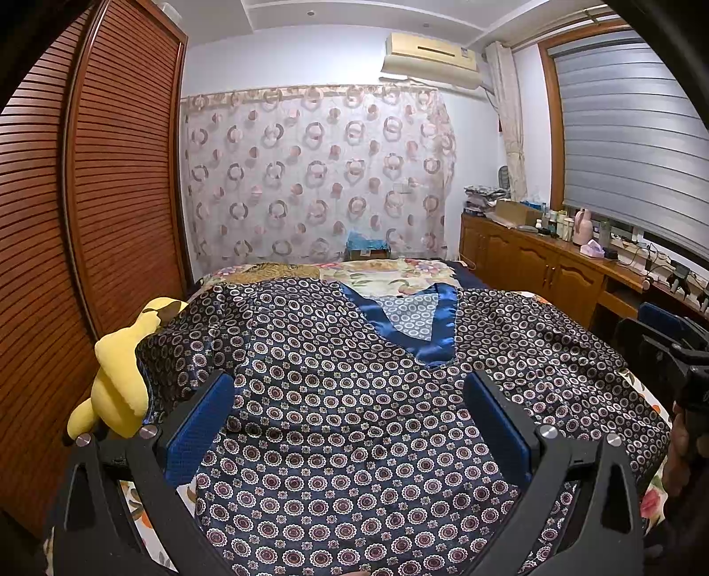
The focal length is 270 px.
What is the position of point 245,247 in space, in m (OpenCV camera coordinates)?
(-0.796, -0.394, 2.015)

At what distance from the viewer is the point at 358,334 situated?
35.6 centimetres

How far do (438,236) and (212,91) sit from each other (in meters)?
2.231

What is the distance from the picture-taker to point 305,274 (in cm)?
134.7

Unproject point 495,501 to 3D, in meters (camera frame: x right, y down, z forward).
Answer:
(0.117, 0.162, 0.148)

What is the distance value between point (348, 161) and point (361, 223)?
0.498 meters

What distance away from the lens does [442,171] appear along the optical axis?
76.49 inches

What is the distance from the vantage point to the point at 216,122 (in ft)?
5.246

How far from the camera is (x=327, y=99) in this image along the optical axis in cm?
164.6

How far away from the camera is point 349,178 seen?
1919 millimetres

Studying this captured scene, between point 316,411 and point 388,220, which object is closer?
point 316,411

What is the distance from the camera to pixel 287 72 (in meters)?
1.516

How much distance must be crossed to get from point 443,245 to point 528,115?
1.378m

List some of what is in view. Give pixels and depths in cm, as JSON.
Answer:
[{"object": "shirt", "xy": [355, 421], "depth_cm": 23.9}, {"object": "yellow soft toy", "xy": [119, 376], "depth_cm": 34.0}, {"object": "shiny blue V-neck", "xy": [426, 328], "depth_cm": 39.5}]

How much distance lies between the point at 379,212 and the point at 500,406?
2098 millimetres

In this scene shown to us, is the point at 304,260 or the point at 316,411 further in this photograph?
the point at 304,260

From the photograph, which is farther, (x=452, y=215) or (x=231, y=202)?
(x=452, y=215)

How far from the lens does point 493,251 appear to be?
177.3 centimetres
